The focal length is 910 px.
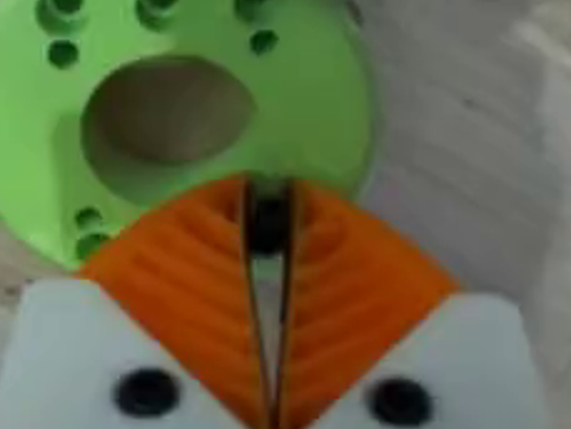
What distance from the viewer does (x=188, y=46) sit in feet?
0.58

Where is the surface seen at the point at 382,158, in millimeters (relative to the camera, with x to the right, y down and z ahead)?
(23, -14, 220)

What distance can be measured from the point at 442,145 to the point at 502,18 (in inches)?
1.33

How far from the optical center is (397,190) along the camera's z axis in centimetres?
22.6

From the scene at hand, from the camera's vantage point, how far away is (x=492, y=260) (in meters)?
0.24

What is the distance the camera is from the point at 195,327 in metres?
0.17

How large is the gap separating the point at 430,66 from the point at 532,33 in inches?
0.93

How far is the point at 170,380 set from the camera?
0.15 m

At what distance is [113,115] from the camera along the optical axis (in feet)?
0.67

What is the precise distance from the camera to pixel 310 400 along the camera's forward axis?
0.499 feet

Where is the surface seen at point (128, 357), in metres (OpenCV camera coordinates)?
(-0.027, 0.024, 0.157)

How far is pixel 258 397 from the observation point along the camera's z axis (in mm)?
157

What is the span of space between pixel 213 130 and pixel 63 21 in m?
0.04

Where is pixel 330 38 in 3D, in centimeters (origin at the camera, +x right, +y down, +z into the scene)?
(0.9, -3.5, 18.0)

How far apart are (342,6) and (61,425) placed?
96mm

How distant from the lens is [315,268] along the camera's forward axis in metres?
0.17
